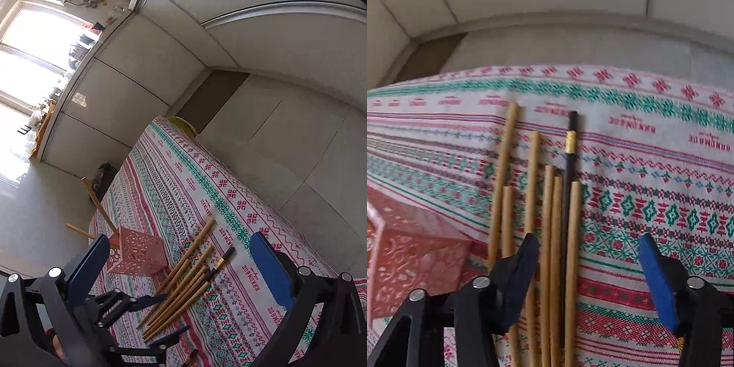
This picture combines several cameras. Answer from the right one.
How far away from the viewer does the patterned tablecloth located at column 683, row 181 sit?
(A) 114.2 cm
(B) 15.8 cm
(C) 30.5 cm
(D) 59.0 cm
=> (B) 15.8 cm
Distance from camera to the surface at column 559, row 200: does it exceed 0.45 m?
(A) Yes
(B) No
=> (B) No
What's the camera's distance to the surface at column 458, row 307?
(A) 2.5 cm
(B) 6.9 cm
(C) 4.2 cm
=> (B) 6.9 cm
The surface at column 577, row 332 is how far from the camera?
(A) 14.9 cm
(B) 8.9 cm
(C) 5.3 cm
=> (A) 14.9 cm
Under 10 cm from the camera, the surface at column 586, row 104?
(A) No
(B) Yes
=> (A) No
